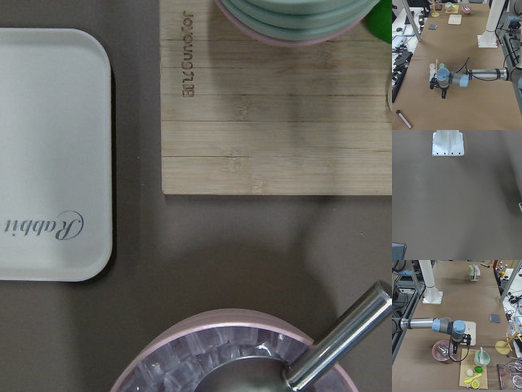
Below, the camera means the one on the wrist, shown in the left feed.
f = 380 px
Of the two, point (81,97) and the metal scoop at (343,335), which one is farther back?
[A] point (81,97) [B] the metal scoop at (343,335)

[A] point (81,97)

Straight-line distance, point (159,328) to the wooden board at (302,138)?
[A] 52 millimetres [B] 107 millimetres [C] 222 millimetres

[C] 222 millimetres

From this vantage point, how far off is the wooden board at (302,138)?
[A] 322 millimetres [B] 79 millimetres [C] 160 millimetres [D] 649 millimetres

[A] 322 millimetres

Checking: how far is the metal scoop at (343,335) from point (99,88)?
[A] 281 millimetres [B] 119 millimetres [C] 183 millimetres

[A] 281 millimetres

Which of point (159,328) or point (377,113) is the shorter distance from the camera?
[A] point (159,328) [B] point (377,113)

[B] point (377,113)

